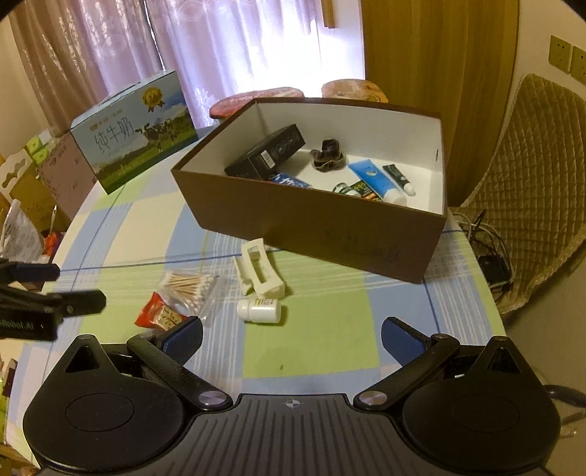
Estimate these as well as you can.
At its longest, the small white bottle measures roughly 5.1 centimetres.
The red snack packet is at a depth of 30.4 centimetres.
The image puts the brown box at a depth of 30.8 centimetres.
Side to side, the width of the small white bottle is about 2.9 centimetres.
